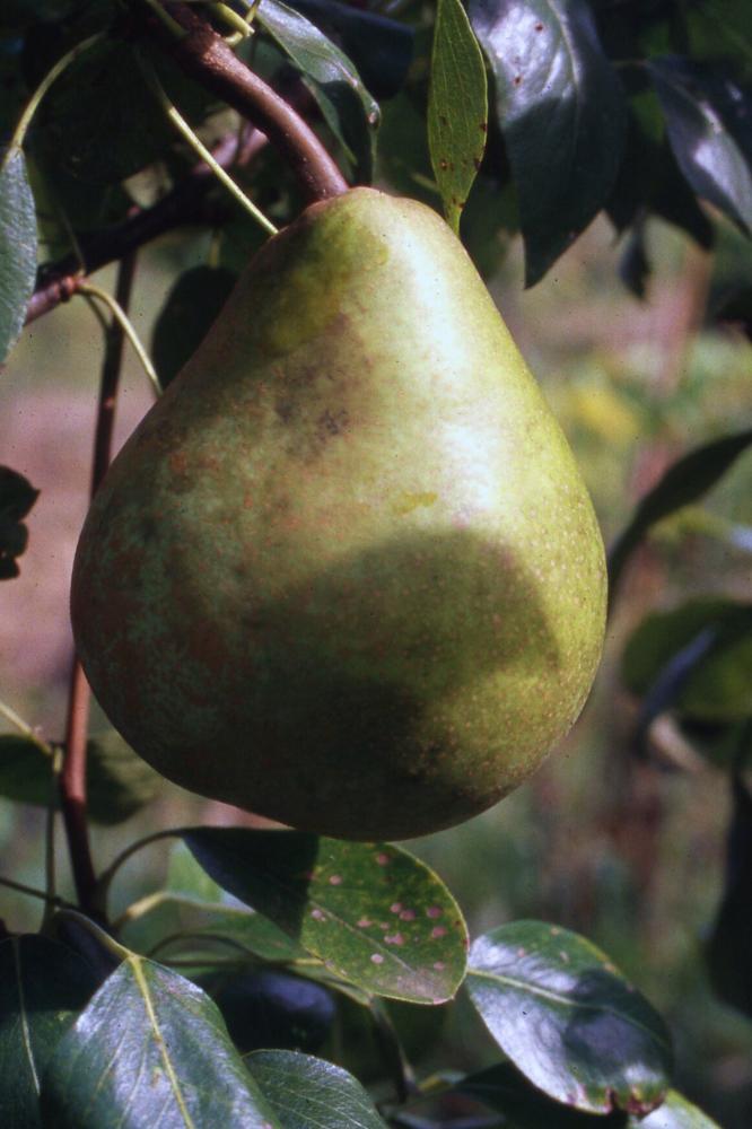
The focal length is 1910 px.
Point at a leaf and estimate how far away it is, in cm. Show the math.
Position in the image: (346, 907)
Edges: (190, 830), (463, 963)
Size in pixels = sqrt((463 - 190)^2 + (963 - 830)^2) = 304 px
True size: about 5.3 cm
Depth = focal length * true size / size in pixels = 1910 * 5.3 / 304 = 33.3 cm
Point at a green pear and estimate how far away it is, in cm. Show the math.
Position in the image: (348, 545)
Edges: (321, 830), (375, 193)
Size in pixels = sqrt((375 - 321)^2 + (830 - 193)^2) = 639 px
True size: about 9.7 cm
Depth = focal length * true size / size in pixels = 1910 * 9.7 / 639 = 29.0 cm
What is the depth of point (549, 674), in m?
0.29
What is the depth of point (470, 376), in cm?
29.8
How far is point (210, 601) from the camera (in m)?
0.28
